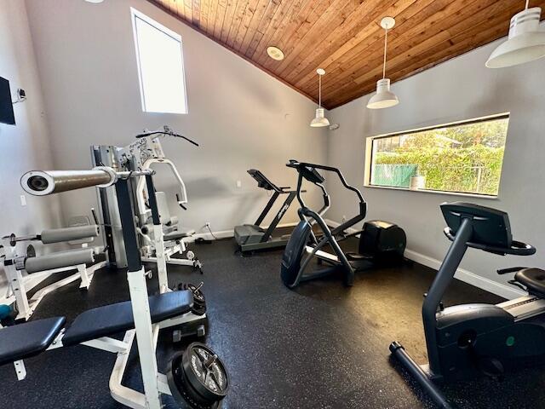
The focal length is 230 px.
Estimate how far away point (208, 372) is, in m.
1.21
